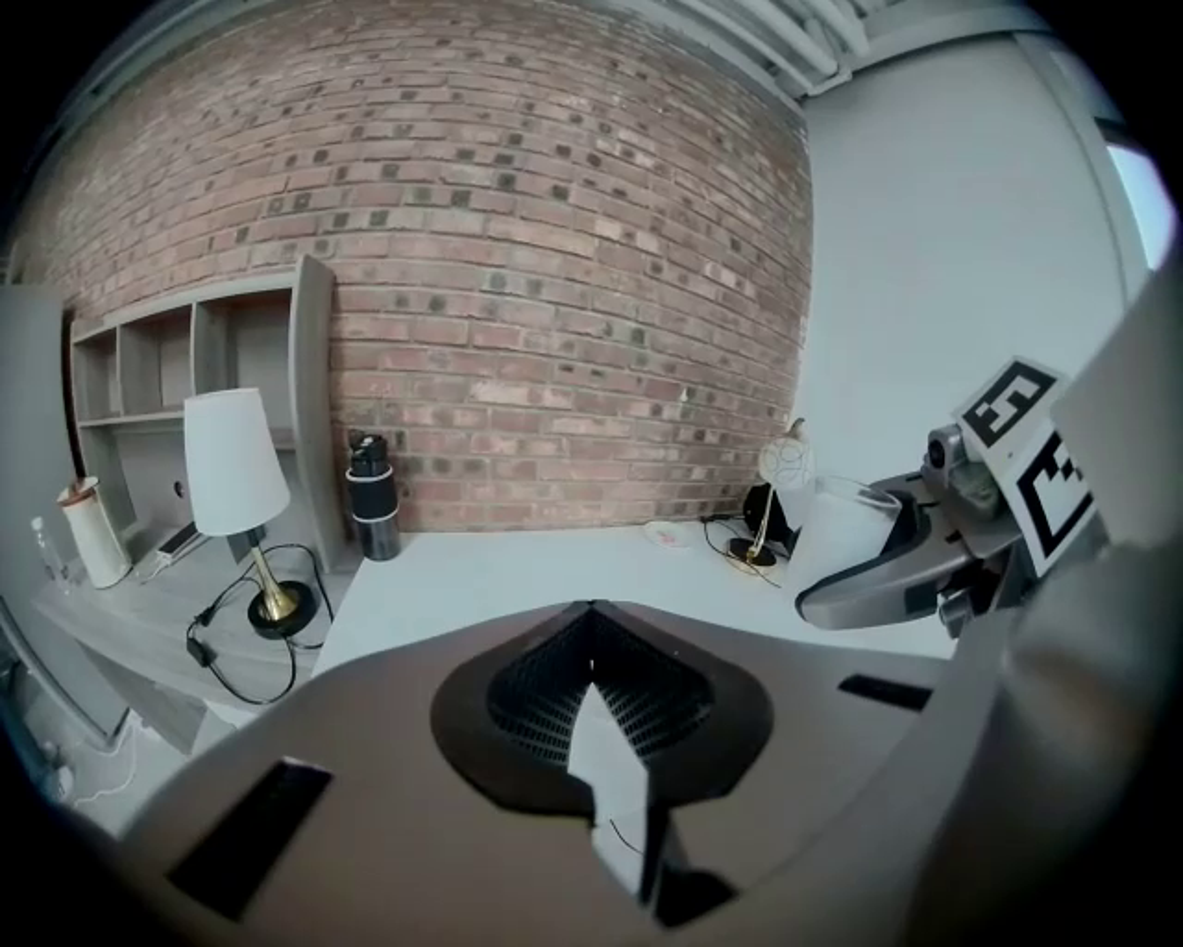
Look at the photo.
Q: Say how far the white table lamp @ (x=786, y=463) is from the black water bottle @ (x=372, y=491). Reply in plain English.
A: Best guess: 82.0 cm.
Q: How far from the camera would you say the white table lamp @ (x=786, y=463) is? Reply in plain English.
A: I'd estimate 52.3 cm.
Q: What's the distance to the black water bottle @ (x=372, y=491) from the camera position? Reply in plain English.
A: Depth: 43.1 cm.
